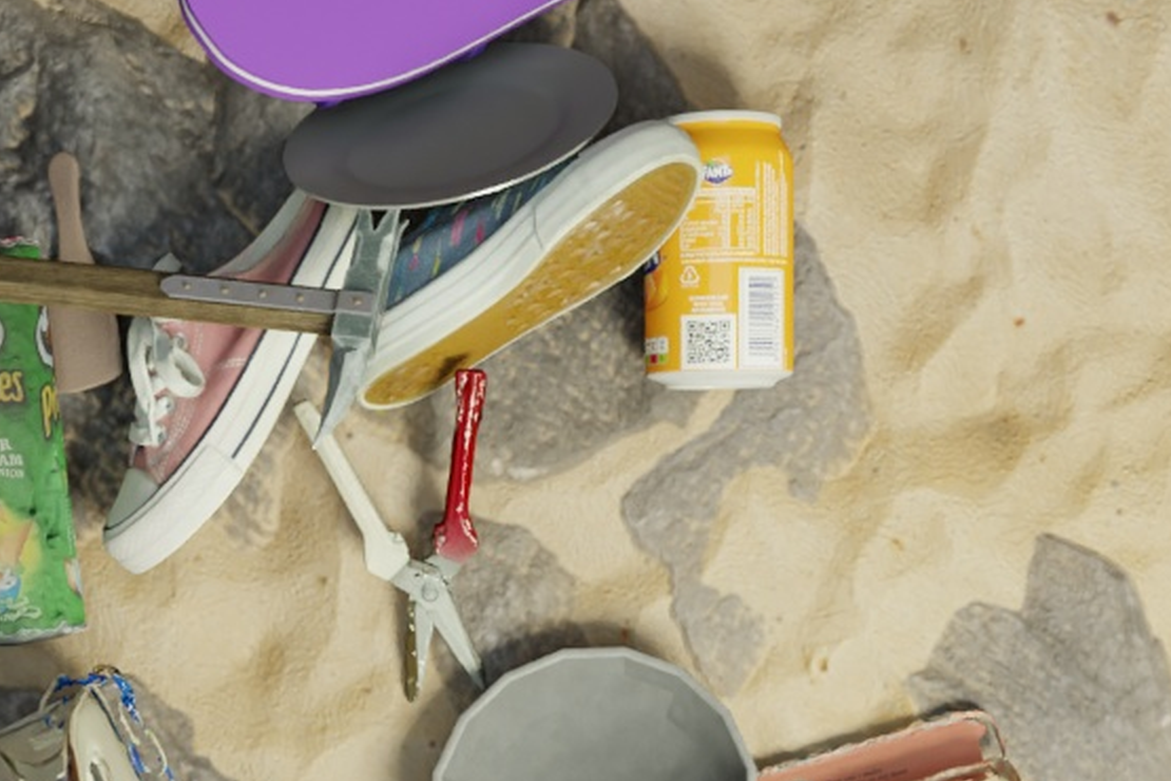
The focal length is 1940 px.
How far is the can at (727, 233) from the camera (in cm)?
104.1
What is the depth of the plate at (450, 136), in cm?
101.6
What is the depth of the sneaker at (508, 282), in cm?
102.9
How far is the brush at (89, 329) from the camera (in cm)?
109.2
